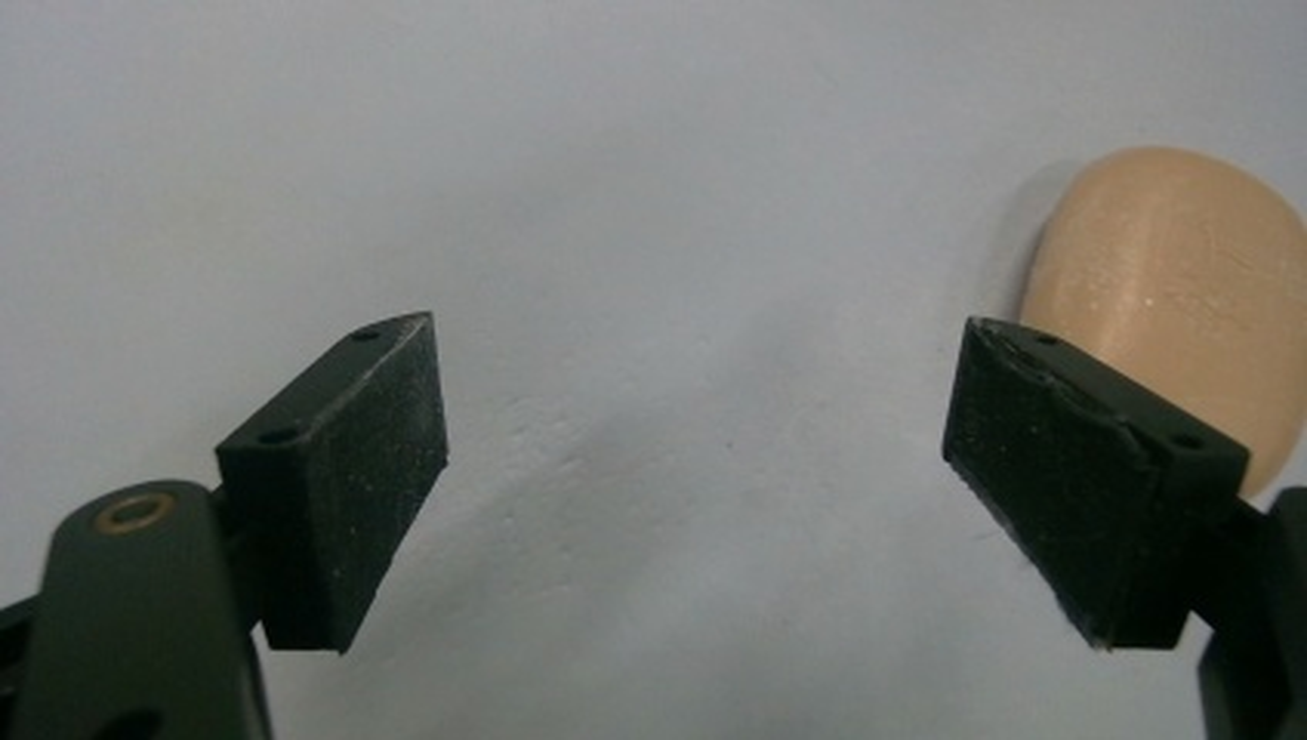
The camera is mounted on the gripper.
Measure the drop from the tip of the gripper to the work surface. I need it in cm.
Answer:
3.9 centimeters
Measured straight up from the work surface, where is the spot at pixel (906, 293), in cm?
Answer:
0.0 centimeters
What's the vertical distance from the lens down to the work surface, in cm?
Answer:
13.6 centimeters
